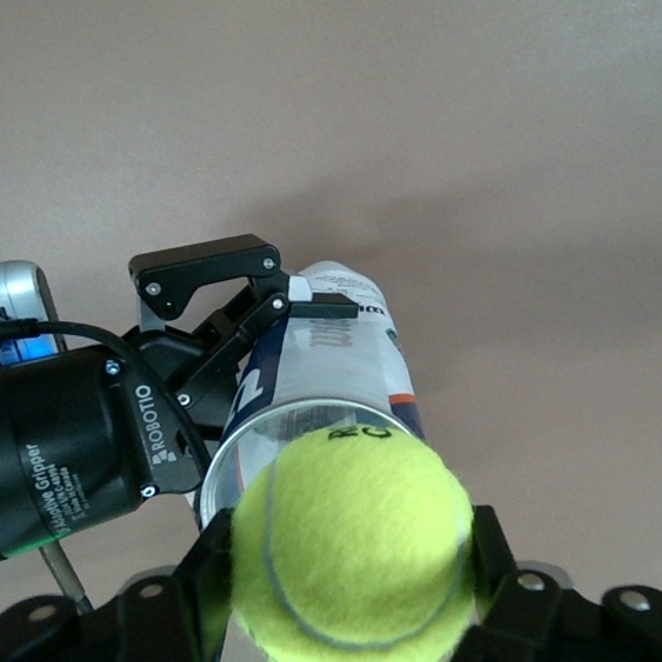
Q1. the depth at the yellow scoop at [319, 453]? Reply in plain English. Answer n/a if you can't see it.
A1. n/a

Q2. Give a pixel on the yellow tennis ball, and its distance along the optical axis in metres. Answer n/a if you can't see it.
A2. [353, 538], 0.123 m

